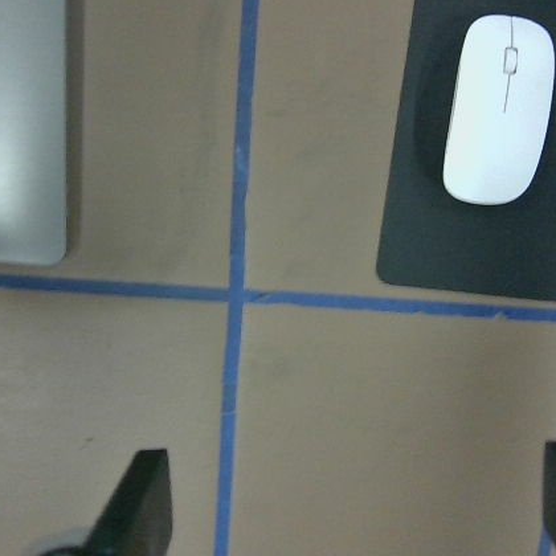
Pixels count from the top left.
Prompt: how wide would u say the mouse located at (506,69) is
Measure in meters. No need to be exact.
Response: 0.06

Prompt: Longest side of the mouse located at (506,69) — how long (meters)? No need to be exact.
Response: 0.11

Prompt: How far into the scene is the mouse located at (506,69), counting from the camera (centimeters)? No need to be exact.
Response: 36

